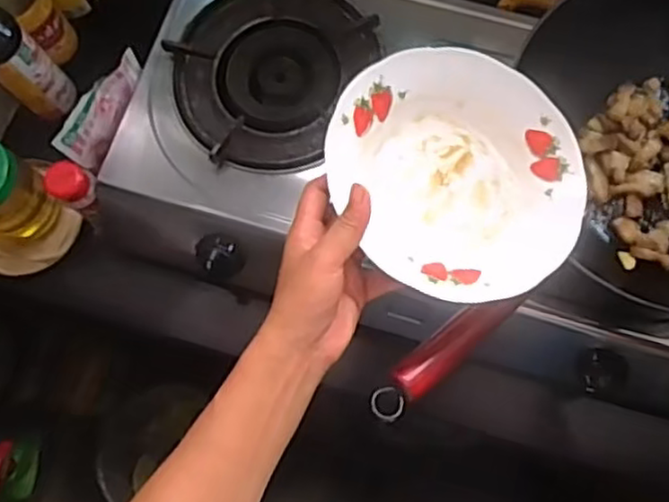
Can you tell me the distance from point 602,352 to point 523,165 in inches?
10.76

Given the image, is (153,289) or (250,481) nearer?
(250,481)

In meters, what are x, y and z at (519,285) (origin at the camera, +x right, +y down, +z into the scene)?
(0.133, 0.024, 0.496)

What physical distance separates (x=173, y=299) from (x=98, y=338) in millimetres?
151

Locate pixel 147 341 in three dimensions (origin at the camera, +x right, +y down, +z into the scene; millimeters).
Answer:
(-354, 174, 1392)

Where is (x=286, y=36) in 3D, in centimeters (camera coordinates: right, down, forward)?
(-5.4, -24.8, 82.7)

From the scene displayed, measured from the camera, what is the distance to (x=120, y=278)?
132.6 cm

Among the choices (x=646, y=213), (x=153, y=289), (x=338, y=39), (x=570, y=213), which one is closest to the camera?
(x=570, y=213)

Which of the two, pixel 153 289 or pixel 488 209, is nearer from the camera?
pixel 488 209

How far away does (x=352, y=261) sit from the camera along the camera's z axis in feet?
1.729

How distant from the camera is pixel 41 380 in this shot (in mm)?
1338

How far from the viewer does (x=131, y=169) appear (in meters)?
0.806

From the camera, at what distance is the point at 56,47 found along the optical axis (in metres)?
0.885

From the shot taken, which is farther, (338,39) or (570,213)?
(338,39)

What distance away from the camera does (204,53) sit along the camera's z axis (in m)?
0.823

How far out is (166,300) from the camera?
1.376 meters

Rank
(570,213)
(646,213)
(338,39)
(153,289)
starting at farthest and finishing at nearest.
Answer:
(153,289), (338,39), (646,213), (570,213)

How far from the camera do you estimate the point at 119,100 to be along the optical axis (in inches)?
31.56

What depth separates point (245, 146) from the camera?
0.783 m

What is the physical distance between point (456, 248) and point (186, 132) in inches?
15.52

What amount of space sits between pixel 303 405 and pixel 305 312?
0.068m

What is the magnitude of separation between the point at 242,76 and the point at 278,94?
47 mm

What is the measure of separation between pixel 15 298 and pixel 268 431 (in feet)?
2.914
